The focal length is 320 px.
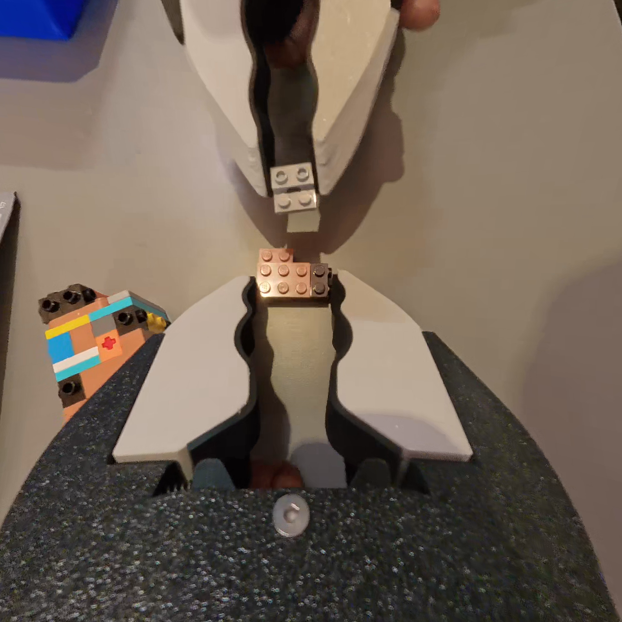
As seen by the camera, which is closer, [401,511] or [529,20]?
[401,511]

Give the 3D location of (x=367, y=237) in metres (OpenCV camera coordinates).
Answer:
(0.027, -0.038, 0.159)

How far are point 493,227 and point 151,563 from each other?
0.591ft

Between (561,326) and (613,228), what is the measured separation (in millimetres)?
60

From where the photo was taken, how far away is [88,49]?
178 mm

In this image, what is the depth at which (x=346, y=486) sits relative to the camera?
0.134 m

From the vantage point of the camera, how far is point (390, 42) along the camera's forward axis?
0.311 ft

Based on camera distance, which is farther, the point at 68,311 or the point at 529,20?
the point at 529,20

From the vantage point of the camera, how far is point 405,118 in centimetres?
17.4

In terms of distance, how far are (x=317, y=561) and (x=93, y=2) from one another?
305mm

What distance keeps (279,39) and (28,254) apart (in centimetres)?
15.8

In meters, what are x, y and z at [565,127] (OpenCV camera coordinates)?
(0.137, -0.100, 0.175)

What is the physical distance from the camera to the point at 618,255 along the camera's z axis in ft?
0.526

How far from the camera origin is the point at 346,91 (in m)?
0.098

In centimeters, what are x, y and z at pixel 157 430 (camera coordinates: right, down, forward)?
(-3.3, 2.5, 6.6)

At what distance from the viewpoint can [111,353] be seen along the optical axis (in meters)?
0.109

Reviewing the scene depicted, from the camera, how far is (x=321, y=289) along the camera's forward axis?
0.139 metres

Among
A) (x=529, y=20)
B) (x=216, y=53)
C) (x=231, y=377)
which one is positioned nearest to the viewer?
(x=231, y=377)

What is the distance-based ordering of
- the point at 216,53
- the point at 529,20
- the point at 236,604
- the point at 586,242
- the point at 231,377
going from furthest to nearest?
the point at 529,20
the point at 586,242
the point at 216,53
the point at 231,377
the point at 236,604

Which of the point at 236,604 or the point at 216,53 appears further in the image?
the point at 216,53

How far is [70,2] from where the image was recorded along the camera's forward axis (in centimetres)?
17.1

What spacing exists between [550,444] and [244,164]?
0.555ft

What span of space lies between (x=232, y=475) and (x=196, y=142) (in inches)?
6.59
